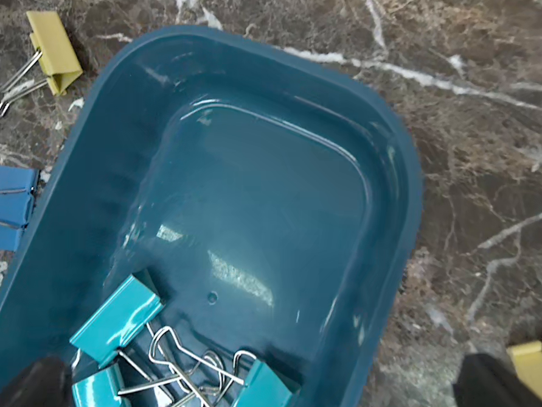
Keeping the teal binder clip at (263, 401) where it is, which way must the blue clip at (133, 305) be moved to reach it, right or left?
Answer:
Right
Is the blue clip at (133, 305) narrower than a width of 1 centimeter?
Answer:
No
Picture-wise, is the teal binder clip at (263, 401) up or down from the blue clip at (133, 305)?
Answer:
Down
